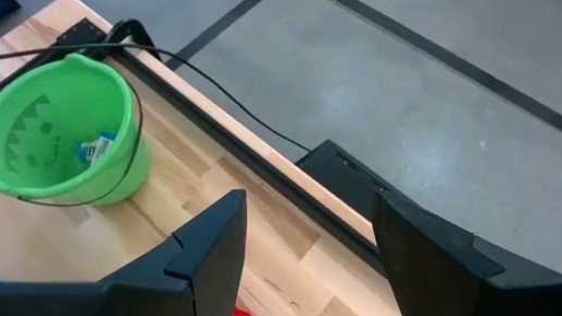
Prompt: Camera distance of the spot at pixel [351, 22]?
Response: The range from the camera to the spot at pixel [351, 22] is 1.69 meters.

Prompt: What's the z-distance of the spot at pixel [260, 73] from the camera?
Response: From the lens, the spot at pixel [260, 73] is about 1.60 meters away.

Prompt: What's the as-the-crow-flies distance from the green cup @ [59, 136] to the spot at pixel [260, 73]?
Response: The distance from the green cup @ [59, 136] to the spot at pixel [260, 73] is 1.20 meters.

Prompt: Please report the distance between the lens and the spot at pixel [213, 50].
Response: Looking through the camera, the spot at pixel [213, 50] is about 1.68 meters away.

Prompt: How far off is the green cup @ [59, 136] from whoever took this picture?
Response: The estimated depth of the green cup @ [59, 136] from the camera is 0.47 meters.

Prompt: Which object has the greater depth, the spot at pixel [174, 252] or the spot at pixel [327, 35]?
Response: Of the two, the spot at pixel [174, 252] and the spot at pixel [327, 35], the farther is the spot at pixel [327, 35].

